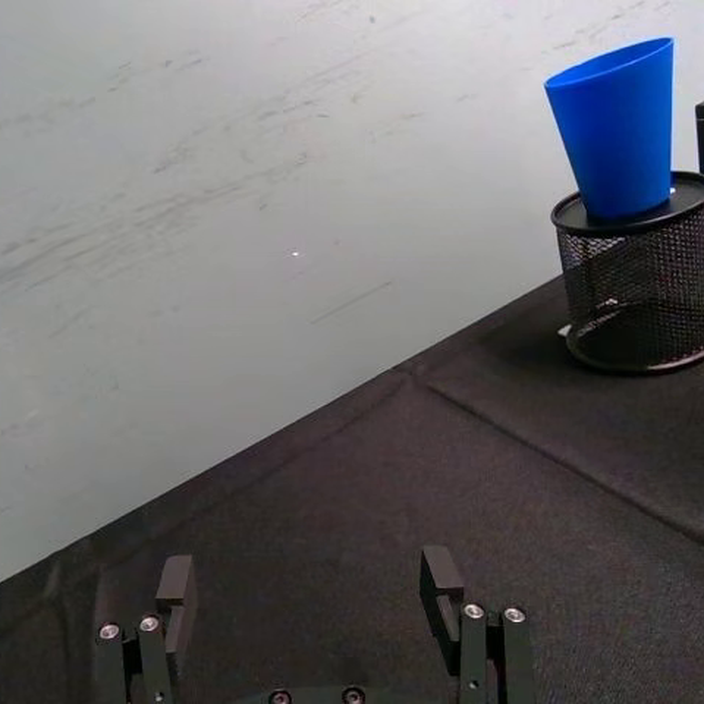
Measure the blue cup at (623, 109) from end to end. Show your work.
True span ≈ 9.4 cm
Endpoints: (605, 55), (655, 205)
Span in the image = sqrt((655 - 605)^2 + (205 - 55)^2) = 158 px
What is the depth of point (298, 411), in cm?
77.2
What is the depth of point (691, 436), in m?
0.30
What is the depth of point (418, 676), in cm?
24.2
